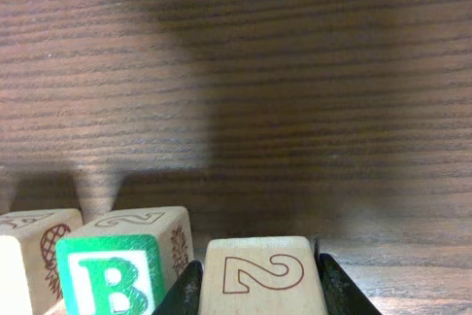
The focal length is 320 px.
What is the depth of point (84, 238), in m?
0.086
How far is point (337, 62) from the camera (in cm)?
10.3
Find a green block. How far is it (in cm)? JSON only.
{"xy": [108, 265], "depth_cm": 8.7}
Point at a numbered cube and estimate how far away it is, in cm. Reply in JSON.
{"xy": [2, 290], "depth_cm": 9.0}
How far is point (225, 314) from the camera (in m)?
0.072
